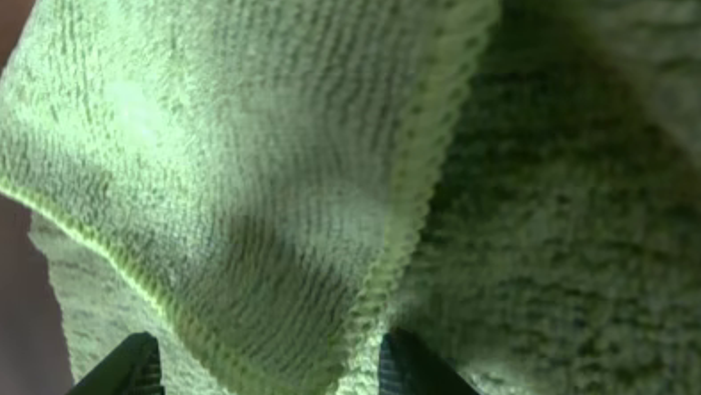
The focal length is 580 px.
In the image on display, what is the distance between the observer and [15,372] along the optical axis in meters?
0.22

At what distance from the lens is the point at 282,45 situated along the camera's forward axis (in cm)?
7.6

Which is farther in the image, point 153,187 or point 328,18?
point 153,187

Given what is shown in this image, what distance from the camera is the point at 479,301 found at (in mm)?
87

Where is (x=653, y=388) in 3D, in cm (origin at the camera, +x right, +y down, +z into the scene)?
(3.7, 2.3, 7.8)

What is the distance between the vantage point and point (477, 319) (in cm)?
8.8

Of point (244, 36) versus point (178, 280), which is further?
point (178, 280)

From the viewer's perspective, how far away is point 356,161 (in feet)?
0.26

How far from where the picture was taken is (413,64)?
0.230 ft

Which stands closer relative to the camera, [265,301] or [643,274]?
[643,274]

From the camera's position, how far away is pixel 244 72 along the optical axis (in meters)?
0.08

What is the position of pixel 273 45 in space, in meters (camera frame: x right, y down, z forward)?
(-0.011, -0.021, 0.076)

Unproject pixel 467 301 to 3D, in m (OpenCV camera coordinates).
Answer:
(0.016, 0.015, 0.088)

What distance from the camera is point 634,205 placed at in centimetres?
7.1

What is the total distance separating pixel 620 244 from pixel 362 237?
3.2 cm

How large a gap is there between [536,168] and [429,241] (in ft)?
0.06

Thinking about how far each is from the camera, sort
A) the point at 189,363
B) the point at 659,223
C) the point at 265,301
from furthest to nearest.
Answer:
the point at 189,363
the point at 265,301
the point at 659,223

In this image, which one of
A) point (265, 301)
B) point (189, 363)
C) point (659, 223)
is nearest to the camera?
point (659, 223)

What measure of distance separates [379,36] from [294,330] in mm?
50

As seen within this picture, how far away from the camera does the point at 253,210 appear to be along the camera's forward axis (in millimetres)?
91

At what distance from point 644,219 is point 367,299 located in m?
0.04

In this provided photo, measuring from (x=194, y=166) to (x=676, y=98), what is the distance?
67 mm

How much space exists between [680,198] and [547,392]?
0.03 metres
